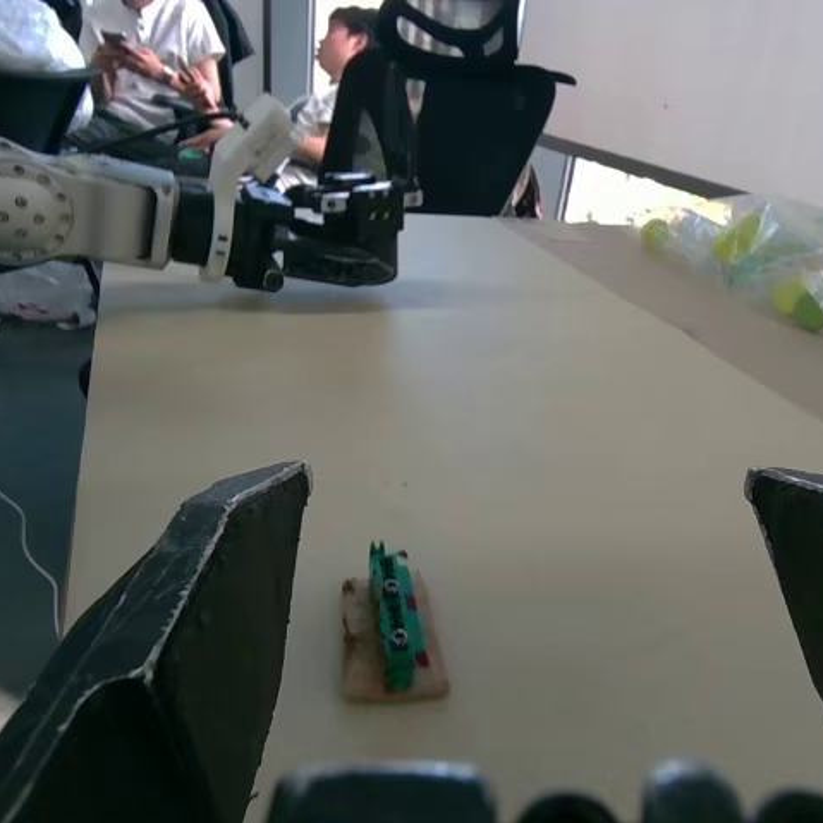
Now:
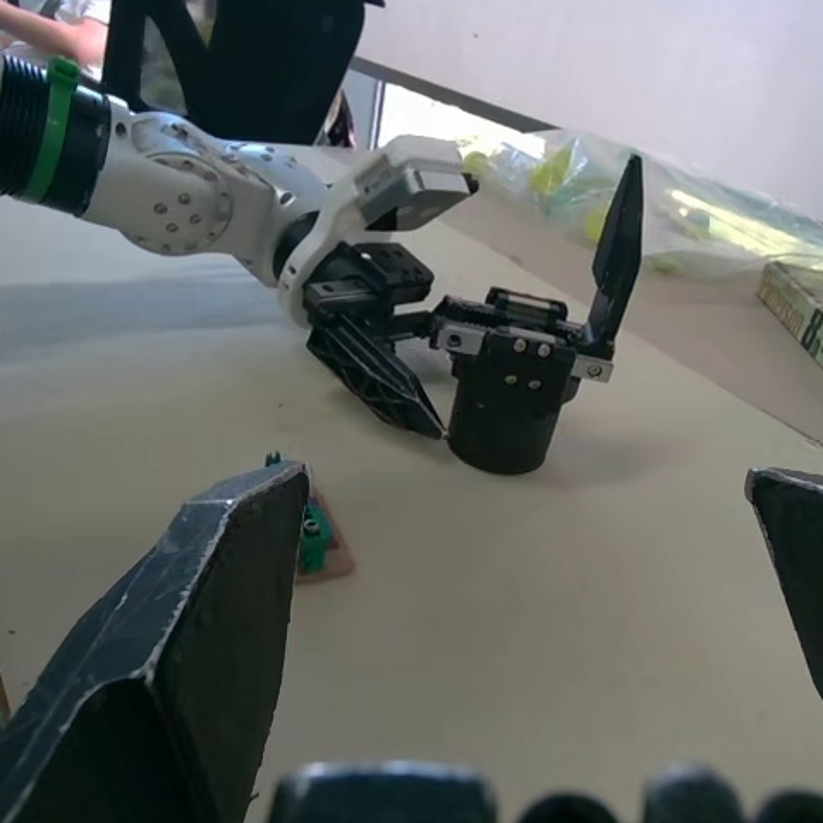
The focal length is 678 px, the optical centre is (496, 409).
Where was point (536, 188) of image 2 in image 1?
[720, 256]
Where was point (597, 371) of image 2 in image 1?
hidden
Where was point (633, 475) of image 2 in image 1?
hidden
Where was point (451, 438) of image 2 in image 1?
moved
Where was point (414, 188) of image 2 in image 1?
moved
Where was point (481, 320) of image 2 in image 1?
moved
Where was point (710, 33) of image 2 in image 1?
out of view
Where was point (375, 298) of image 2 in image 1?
moved
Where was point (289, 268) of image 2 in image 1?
moved
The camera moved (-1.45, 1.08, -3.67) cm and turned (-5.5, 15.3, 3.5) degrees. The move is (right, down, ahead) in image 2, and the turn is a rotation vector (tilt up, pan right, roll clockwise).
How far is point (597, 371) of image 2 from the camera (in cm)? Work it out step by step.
Match in image 1: hidden, so can't triangulate
Estimated depth ≈ 29.3 cm
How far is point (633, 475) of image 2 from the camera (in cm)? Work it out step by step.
Match in image 1: hidden, so can't triangulate
Estimated depth ≈ 32.4 cm
